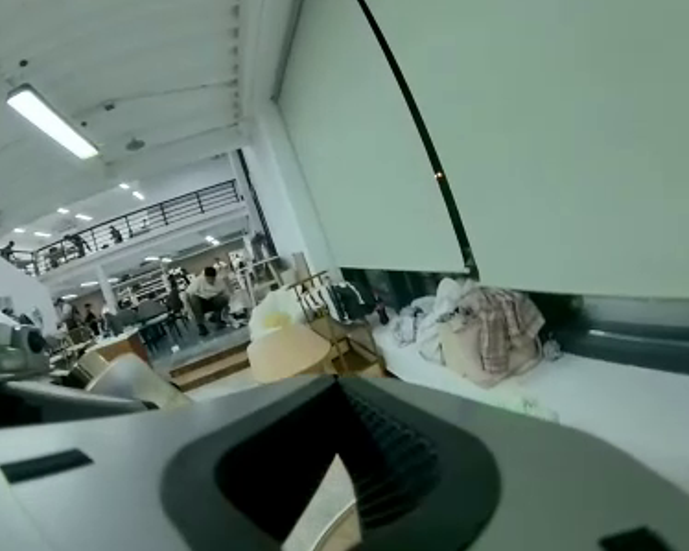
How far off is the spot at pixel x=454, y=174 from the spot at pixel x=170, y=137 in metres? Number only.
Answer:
3.51
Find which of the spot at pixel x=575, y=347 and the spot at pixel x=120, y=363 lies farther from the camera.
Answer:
spot at pixel x=575, y=347
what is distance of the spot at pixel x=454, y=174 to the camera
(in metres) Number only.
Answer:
0.98
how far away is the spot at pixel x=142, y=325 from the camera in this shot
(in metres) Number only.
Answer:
3.85
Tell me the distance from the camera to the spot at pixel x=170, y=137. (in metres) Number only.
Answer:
2.89
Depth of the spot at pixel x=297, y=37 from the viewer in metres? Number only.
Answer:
1.57
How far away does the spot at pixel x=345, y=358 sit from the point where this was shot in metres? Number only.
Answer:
2.41
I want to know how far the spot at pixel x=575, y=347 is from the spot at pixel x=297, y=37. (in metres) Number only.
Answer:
2.43
